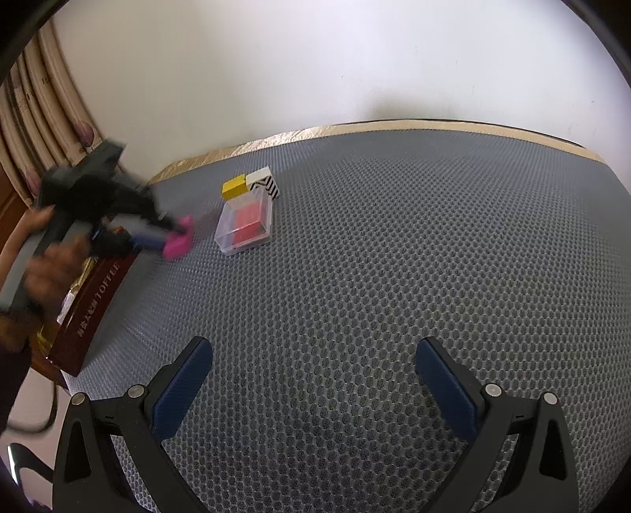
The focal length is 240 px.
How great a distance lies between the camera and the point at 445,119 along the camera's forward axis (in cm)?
33.3

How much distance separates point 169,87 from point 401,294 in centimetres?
67.6

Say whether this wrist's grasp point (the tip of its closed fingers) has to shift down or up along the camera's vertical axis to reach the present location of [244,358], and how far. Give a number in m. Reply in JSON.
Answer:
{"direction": "down", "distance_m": 0.025}

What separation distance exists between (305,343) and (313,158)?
258 mm

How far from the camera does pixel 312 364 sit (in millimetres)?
142

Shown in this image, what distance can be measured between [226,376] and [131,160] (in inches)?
36.35

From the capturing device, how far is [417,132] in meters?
0.297

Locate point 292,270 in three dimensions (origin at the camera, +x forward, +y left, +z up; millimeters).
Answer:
(193, 20, -2)

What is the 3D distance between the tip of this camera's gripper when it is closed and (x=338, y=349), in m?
0.023

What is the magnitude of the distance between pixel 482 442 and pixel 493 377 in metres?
0.085

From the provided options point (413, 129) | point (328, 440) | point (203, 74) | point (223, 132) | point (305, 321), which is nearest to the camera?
point (328, 440)

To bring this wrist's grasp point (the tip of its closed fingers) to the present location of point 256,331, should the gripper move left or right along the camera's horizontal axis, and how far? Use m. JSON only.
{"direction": "left", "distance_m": 0.045}

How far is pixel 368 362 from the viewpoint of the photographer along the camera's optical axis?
134 mm

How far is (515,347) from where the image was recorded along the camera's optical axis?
4.28 inches

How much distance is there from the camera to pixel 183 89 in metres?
0.399

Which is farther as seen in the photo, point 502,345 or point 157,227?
point 157,227

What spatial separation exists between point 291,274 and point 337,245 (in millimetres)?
44

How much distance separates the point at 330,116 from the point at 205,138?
0.336 metres

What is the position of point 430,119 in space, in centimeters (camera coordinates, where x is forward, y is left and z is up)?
(34.8, -20.3, 27.0)

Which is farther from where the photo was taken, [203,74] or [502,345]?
[203,74]

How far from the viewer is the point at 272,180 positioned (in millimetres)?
254

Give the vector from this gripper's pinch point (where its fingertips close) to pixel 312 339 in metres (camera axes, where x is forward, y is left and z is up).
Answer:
(0.025, 0.004, -0.010)

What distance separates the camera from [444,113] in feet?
1.074

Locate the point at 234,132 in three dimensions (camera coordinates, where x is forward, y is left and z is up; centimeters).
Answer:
(48.5, 19.6, 31.9)

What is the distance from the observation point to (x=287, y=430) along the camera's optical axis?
11.8 cm

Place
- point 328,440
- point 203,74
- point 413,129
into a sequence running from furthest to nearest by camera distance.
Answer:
point 203,74
point 413,129
point 328,440

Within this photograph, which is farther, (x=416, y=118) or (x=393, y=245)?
(x=416, y=118)
